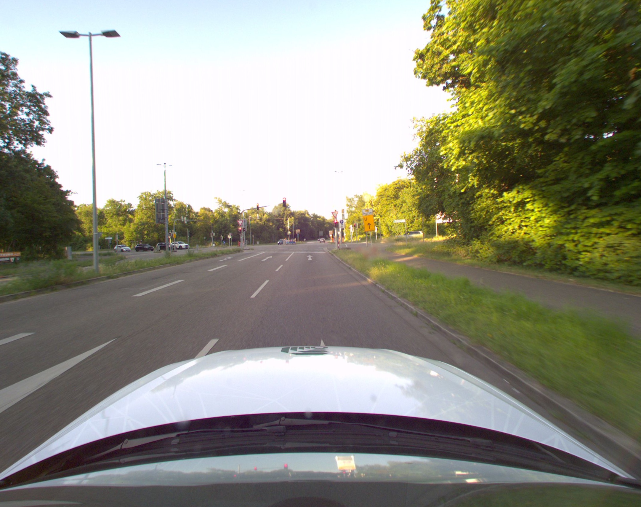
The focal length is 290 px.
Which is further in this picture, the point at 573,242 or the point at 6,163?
the point at 6,163

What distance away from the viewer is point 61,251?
2942cm

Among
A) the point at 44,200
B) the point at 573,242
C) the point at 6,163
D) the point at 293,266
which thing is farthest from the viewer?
the point at 44,200

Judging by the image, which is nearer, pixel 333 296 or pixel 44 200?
pixel 333 296

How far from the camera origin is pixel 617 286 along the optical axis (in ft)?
22.2

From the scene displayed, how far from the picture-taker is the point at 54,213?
86.4 feet

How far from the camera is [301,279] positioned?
10.4 m

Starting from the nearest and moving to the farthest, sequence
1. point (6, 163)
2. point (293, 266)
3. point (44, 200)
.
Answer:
point (293, 266) → point (6, 163) → point (44, 200)

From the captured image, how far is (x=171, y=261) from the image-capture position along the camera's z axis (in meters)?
16.7

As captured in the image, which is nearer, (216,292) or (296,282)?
(216,292)

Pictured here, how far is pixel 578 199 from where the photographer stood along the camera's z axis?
26.7 feet

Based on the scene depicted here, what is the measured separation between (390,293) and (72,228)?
34.0 metres

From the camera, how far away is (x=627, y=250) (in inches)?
284

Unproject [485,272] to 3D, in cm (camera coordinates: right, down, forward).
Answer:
(538, 60, 995)

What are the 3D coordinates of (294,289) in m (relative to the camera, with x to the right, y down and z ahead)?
(-0.77, 1.03, 8.38)

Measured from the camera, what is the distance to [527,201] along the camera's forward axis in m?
11.3

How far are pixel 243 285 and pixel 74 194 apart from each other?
34052mm

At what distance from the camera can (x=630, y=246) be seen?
7274 millimetres

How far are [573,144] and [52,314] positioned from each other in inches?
550

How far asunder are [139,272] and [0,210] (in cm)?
1503

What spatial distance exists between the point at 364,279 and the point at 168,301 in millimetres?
6288

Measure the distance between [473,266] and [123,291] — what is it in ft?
39.8

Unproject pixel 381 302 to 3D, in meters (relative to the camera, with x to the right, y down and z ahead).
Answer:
(1.34, 1.08, 6.65)
